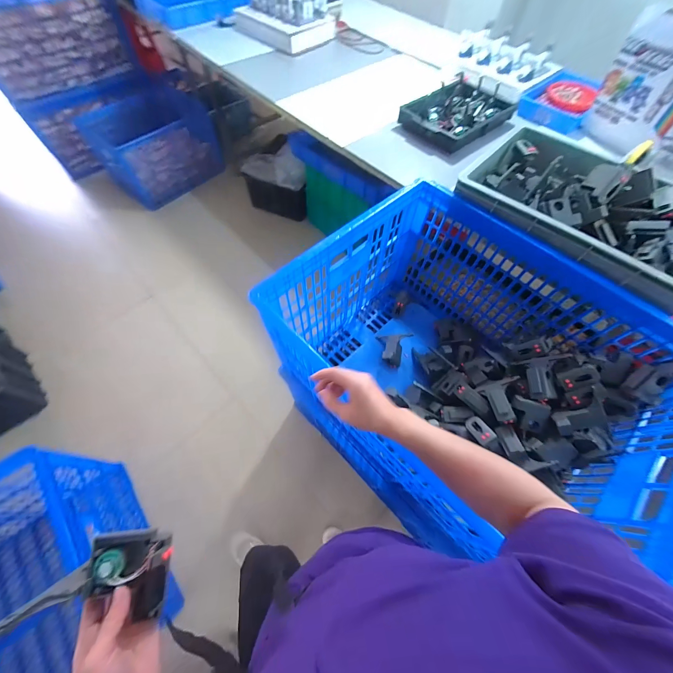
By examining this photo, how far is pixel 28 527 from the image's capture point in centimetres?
110.8

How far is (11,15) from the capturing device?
151.5 centimetres

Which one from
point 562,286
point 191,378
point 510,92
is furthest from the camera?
point 191,378

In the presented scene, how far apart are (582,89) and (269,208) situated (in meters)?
1.744

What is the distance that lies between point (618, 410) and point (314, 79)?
190.3cm

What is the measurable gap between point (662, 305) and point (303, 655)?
2.997 ft

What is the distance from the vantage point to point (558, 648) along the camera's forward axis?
0.494ft

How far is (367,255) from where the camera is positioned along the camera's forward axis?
0.857 metres

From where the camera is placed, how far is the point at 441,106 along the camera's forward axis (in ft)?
3.572

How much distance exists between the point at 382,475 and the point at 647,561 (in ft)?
1.720

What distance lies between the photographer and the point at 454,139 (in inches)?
39.94

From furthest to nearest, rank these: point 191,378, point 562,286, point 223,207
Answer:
1. point 223,207
2. point 191,378
3. point 562,286

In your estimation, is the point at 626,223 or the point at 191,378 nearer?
the point at 626,223

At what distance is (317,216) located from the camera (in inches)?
74.31

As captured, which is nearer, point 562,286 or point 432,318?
point 562,286

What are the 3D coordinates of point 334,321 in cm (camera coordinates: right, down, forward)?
(-0.6, -5.3, 100.6)

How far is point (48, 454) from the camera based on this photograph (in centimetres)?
88.9

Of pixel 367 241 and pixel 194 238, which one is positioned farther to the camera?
pixel 194 238

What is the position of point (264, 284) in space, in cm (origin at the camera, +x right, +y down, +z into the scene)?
(-15.3, -11.1, 60.3)

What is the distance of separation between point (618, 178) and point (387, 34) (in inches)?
63.64

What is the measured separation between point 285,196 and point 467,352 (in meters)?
1.614

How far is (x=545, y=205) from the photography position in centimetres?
76.3

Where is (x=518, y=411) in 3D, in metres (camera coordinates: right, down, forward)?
(0.457, 0.188, 0.716)
